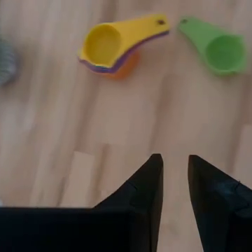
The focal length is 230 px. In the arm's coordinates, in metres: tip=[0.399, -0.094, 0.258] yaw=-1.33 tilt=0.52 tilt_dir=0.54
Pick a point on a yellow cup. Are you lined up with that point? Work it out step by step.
Yellow cup: at (108, 43)
Where the gripper would land: (193, 163)
Gap right in the image ≈ -0.126 m
Gap up in the image ≈ 0.191 m
Image right, in the arm's axes = (cos(yaw), sin(yaw)) = (cos(-1.33), sin(-1.33)) = (0.238, -0.971)
Image up, in the arm's axes = (-sin(yaw), cos(yaw)) = (0.971, 0.238)
Move = gap right × image right + gap up × image up = -0.126 × (0.238, -0.971) + 0.191 × (0.971, 0.238) = (0.155, 0.168) m
Goal = tip + move = (0.399, -0.094) + (0.155, 0.168) = (0.554, 0.074) m
Length of the move = √(0.155² + 0.168²) = 0.229 m
Lined up (within 0.02 m)? 0.229 ≥ 0.02, so no
